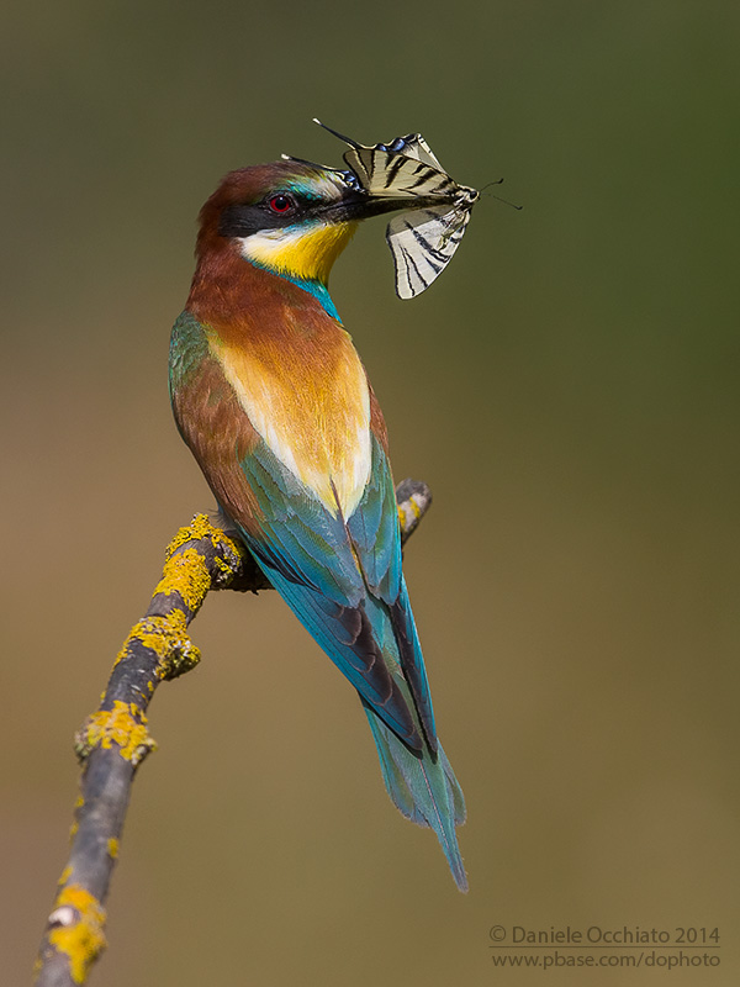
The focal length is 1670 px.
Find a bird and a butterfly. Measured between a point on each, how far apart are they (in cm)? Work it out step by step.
Bird: at (307, 449), depth ≈ 53.7 cm
Butterfly: at (418, 225), depth ≈ 57.1 cm
Difference across the image ≈ 8.6 cm
Depth difference = 57.1 - 53.7 = 3.4 cm
Straight-line distance = sqrt(difference across the image^2 + depth difference^2) = sqrt(8.6^2 + 3.4^2) = 9.2 cm
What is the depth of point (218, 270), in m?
0.594
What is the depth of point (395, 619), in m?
0.518
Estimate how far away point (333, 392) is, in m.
0.549
